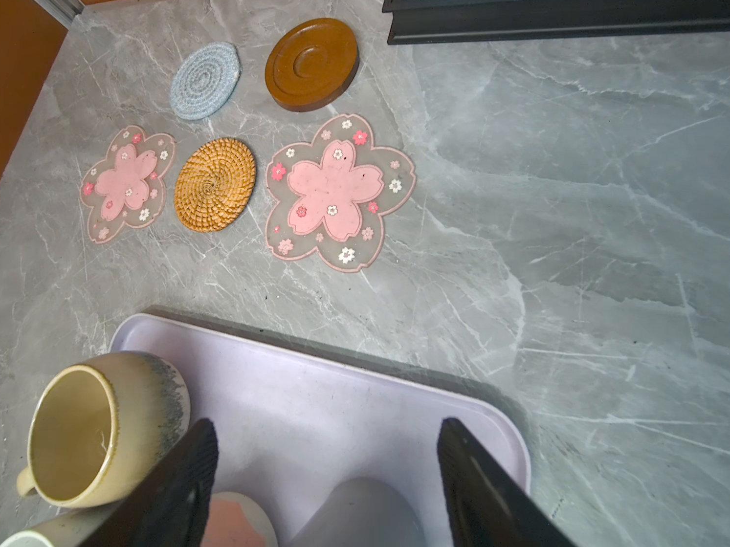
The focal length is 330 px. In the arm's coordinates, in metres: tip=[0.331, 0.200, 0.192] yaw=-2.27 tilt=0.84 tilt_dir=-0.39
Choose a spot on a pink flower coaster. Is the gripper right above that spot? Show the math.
Pink flower coaster: at (339, 181)
Where the gripper would land: (403, 395)
Offset right in the image ~ -0.050 m
Offset up in the image ~ 0.180 m
Image right, in the arm's axes = (cos(yaw), sin(yaw)) = (cos(-2.27), sin(-2.27)) = (-0.644, -0.765)
Image up, in the arm's axes = (-sin(yaw), cos(yaw)) = (0.765, -0.644)
Move = offset right * image right + offset up * image up = -0.050 * (-0.644, -0.765) + 0.180 * (0.765, -0.644) = (0.170, -0.078) m
Target = tip + move = (0.331, 0.200) + (0.170, -0.078) = (0.501, 0.122) m
Length of the move = sqrt(0.170**2 + (-0.078)**2) = 0.187 m
Lined up (within 0.02 m)? 0.187 >= 0.02, so no
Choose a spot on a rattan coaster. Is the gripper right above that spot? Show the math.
Rattan coaster: at (218, 173)
Where the gripper would land: (403, 395)
Offset right in the image ~ -0.190 m
Offset up in the image ~ 0.212 m
Image right, in the arm's axes = (cos(yaw), sin(yaw)) = (cos(-2.27), sin(-2.27)) = (-0.644, -0.765)
Image up, in the arm's axes = (-sin(yaw), cos(yaw)) = (0.765, -0.644)
Move = offset right * image right + offset up * image up = -0.190 * (-0.644, -0.765) + 0.212 * (0.765, -0.644) = (0.285, 0.009) m
Target = tip + move = (0.331, 0.200) + (0.285, 0.009) = (0.616, 0.209) m
Length of the move = sqrt(0.285**2 + 0.009**2) = 0.285 m
Lined up (within 0.02 m)? 0.285 >= 0.02, so no
